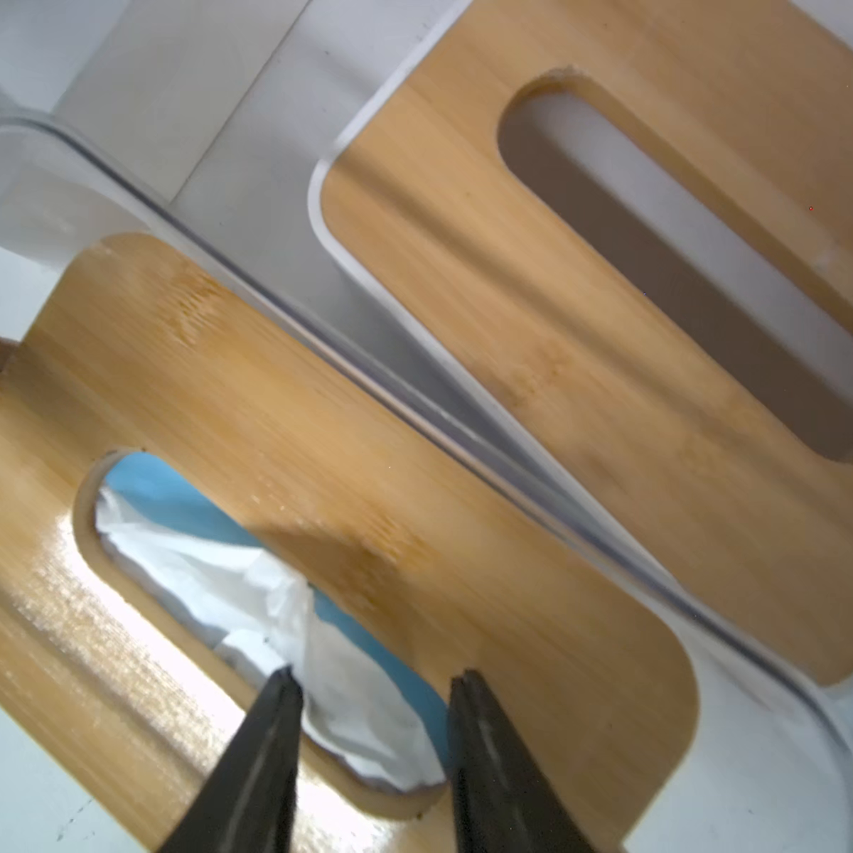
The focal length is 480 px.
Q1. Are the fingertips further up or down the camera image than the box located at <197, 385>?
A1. The fingertips are further down in the camera image.

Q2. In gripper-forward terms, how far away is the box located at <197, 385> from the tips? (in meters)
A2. 0.038 m from the fingertips.

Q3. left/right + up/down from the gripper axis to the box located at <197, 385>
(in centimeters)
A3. It's 3.9 cm to the left and 4.7 cm up in the gripper's frame.

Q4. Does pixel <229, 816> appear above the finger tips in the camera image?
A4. No.

